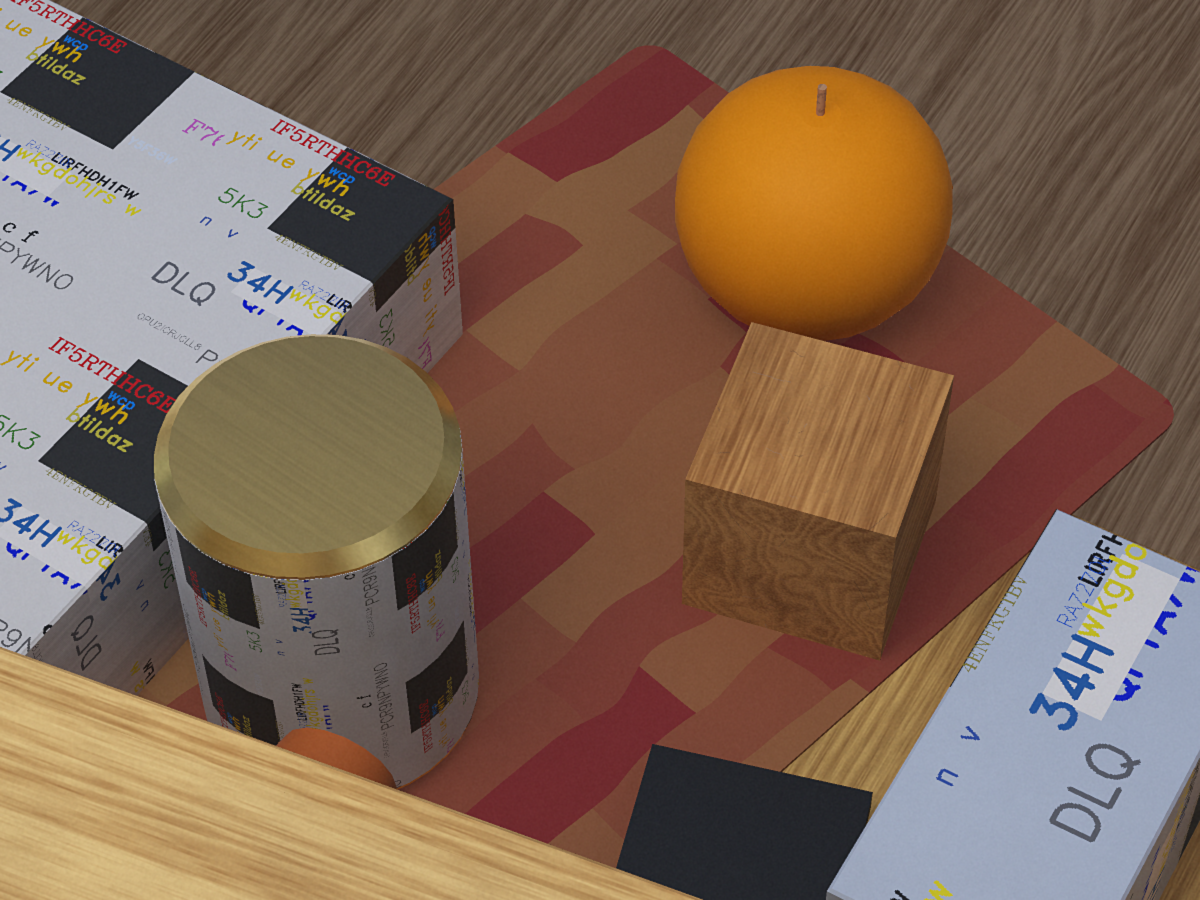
How much distance separates the camera from the cube at (814, 489)?
(A) 43.2 centimetres
(B) 73.1 centimetres
(C) 209.2 centimetres
(D) 123.6 centimetres
=> (B)
How much distance separates the camera from the can at (324, 547)?
(A) 131.0 centimetres
(B) 65.5 centimetres
(C) 524.3 centimetres
(D) 262.1 centimetres
=> (B)
Length of the straight line joining the spot at pixel (988, 405) and the can at (324, 547)?
(A) 24.5 centimetres
(B) 37.6 centimetres
(C) 57.7 centimetres
(D) 16.0 centimetres
=> (A)
Judging from the image, how far is the cube at (814, 489) from the spot at pixel (142, 476)?
(A) 27.9 centimetres
(B) 17.4 centimetres
=> (B)
Depth of the spot at pixel (768, 209) from the viewer?
(A) 394.6 centimetres
(B) 230.1 centimetres
(C) 134.2 centimetres
(D) 78.3 centimetres
=> (D)
Now find how far the spot at pixel (1027, 715) is from the spot at pixel (768, 209).
(A) 11.0 centimetres
(B) 6.6 centimetres
(C) 30.4 centimetres
(D) 18.3 centimetres
=> (D)
